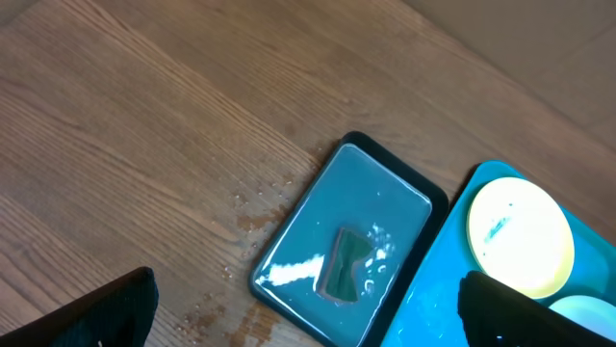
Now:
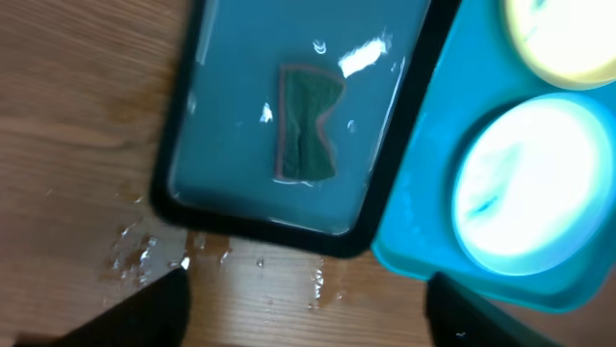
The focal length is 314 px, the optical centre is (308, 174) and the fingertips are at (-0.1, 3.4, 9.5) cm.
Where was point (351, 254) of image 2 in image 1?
out of view
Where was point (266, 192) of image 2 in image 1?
[309, 300]
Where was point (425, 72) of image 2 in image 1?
[420, 257]
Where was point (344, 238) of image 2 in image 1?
out of view
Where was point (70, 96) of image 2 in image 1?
[224, 207]
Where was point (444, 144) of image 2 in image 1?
[429, 308]
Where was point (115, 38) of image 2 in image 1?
[259, 187]
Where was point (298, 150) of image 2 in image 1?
[338, 277]
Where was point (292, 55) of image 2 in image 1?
[348, 223]
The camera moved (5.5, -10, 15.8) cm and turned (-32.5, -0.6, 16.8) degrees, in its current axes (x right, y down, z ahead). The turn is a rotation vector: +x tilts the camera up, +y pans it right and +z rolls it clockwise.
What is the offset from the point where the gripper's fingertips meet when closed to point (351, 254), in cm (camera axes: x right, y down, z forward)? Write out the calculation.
Match in image 1: out of view, so can't triangulate
Depth ~ 29.2 cm
Right of the camera = (x - centre x) * depth / focal length = (351 - 308) * 29.2 / 314 = 4.0 cm
Down from the camera = (y - centre y) * depth / focal length = (254 - 174) * 29.2 / 314 = 7.4 cm
From the fingertips = (right, down, depth) - fingertips = (4.0, 7.4, 29.2) - (-0.1, 3.4, 9.5) = (4.1, 4.0, 19.7) cm
Between the fingers? no
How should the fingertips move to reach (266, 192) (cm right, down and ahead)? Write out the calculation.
Match in image 1: (309, 300)
Lens distortion: small
With the camera's turn undone = (309, 300) rotated by (32.5, 0.6, -16.8) degrees = (321, 112)
Shift in y = 112 - 192 = -80 px
Pixels from centre = 112 - 174 = -62 px
Depth = (focal length * move down - pixels from centre * move ahead) / shift = (314 * (-10) - (-62) * 15.8) / (-80) = (-3140 - (-979.6)) / (-80) = -2160.4 / (-80) = 27.0 cm
Right of the camera = (x - centre x) * depth / focal length = (266 - 308) * 27.0 / 314 = -3.6 cm
Down from the camera = (y - centre y) * depth / focal length = (192 - 174) * 27.0 / 314 = 1.5 cm
From the fingertips = (right, down, depth) - fingertips = (-3.6, 1.5, 27.0) - (-0.1, 3.4, 9.5) = (-3.5, -1.9, 17.5) cm
Between the fingers? no
